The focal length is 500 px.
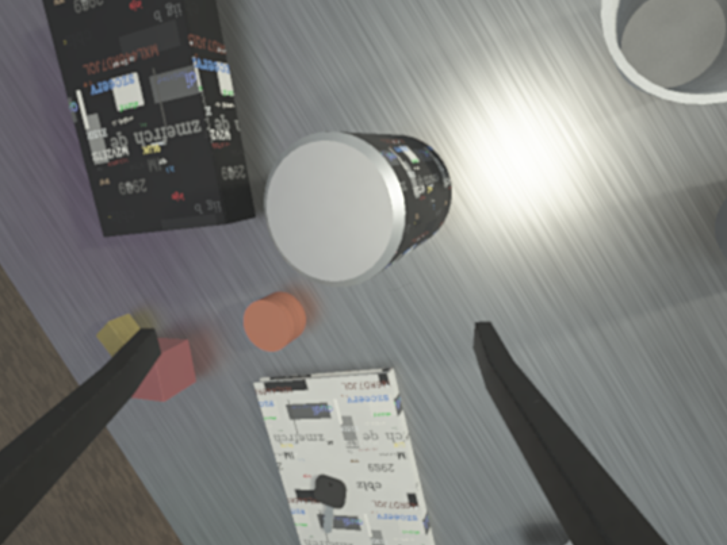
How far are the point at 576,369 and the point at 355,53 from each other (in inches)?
9.76

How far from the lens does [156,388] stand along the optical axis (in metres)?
0.410

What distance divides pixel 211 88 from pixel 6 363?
6.482 ft

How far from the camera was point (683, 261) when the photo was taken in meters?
0.284

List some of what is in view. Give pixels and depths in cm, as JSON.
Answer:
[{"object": "key", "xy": [329, 496], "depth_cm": 40.4}, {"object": "cup", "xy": [703, 30], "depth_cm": 25.4}, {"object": "book", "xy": [355, 452], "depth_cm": 38.8}, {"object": "can", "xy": [354, 203], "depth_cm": 23.1}, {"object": "cylinder", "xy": [274, 321], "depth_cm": 36.9}, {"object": "block", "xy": [168, 372], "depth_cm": 41.6}]

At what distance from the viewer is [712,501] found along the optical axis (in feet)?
1.006

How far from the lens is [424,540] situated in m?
0.383

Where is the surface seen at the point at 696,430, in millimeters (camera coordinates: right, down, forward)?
(204, 97, 301)

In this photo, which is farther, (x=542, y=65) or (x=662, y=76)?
(x=542, y=65)

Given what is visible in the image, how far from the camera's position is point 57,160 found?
1.460 ft

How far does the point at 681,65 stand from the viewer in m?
0.261

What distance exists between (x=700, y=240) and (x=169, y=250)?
37.8 cm

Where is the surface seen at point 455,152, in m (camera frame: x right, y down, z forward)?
(0.058, -0.075, 0.317)

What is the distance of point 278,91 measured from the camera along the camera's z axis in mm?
352

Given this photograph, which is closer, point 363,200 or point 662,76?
point 363,200

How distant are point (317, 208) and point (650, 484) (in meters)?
0.279

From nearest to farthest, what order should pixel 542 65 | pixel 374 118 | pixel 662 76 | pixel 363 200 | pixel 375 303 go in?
pixel 363 200 → pixel 662 76 → pixel 542 65 → pixel 374 118 → pixel 375 303

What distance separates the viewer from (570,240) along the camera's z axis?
303mm
